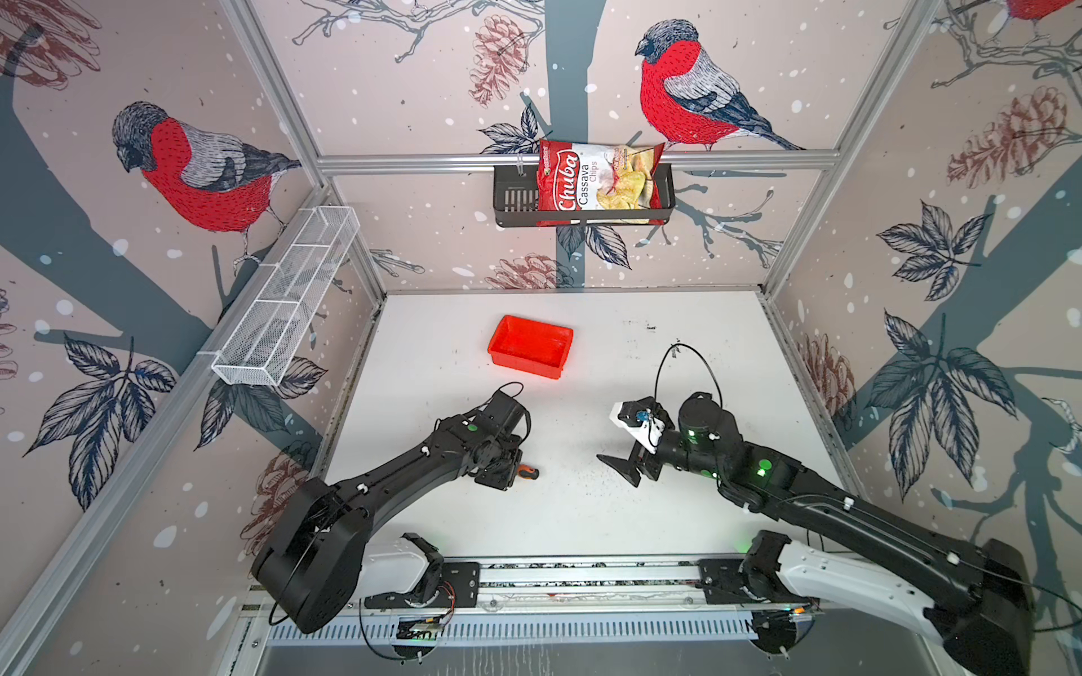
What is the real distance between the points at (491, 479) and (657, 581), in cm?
36.3
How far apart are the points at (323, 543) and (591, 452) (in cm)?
56.7
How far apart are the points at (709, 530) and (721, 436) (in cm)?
37.7
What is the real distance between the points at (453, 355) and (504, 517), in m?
0.44
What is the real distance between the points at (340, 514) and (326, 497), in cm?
2.5
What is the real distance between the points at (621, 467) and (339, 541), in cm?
39.5
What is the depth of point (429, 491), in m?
0.54
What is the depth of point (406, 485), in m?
0.50
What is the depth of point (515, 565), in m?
0.78
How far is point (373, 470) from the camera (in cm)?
50.3
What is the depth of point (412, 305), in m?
1.26
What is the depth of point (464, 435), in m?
0.61
